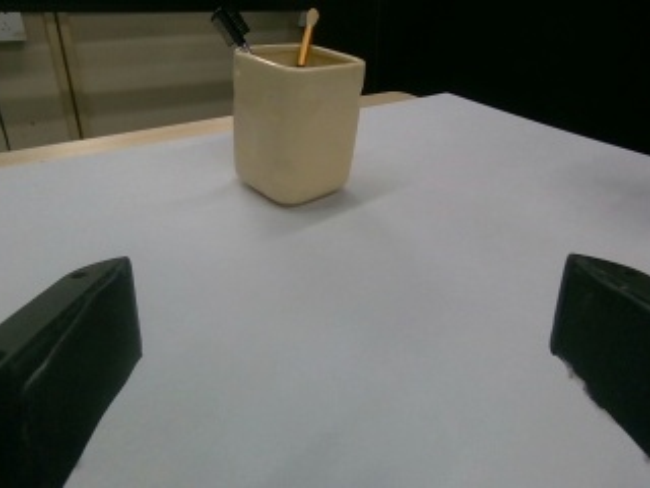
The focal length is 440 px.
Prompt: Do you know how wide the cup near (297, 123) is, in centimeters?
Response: Approximately 9.7 cm.

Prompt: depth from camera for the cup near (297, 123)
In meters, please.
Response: Approximately 0.315 m.

